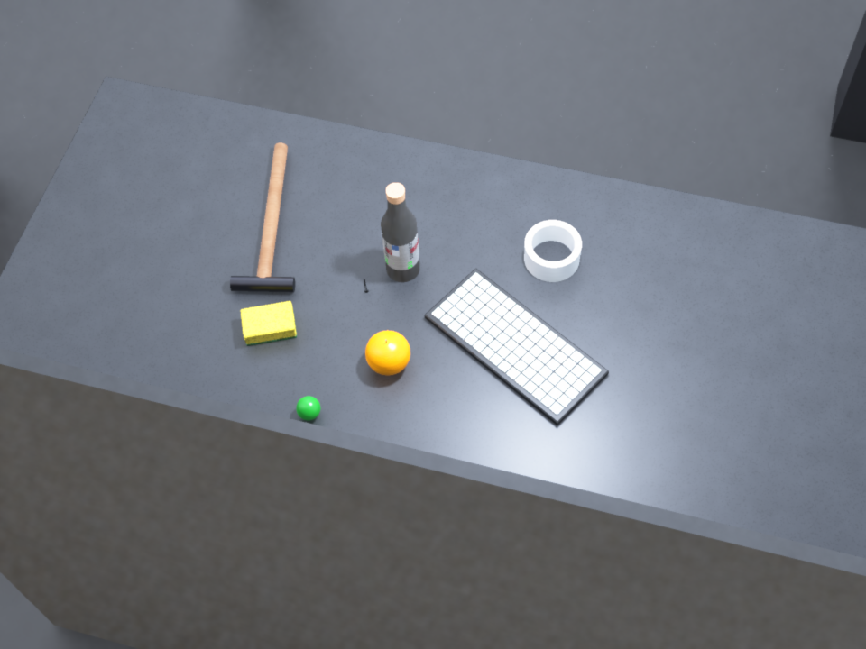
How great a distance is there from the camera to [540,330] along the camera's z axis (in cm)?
211.1

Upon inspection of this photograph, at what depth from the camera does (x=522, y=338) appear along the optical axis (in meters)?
2.10

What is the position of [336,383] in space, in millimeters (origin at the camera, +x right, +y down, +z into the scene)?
(-162, 99, 2092)

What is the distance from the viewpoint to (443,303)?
214.4 cm

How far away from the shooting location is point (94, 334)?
84.87 inches

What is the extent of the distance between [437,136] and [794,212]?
3.234ft

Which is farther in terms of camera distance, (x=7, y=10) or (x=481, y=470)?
(x=7, y=10)

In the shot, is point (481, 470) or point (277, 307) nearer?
point (481, 470)

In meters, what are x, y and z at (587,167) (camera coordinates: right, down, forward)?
(0.421, -0.429, 3.405)

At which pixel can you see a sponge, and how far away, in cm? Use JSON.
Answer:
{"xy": [268, 324], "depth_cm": 211.7}

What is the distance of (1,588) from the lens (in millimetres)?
2863

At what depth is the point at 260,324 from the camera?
2117 mm

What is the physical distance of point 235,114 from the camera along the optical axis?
2391 millimetres

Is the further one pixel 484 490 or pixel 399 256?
pixel 399 256

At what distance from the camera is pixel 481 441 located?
2.03 metres

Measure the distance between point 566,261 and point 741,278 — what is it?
0.31 metres

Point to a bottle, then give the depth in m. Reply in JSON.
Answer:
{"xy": [400, 236], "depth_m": 2.066}

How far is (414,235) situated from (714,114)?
1.67m

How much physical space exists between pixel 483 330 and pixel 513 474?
2.352 ft
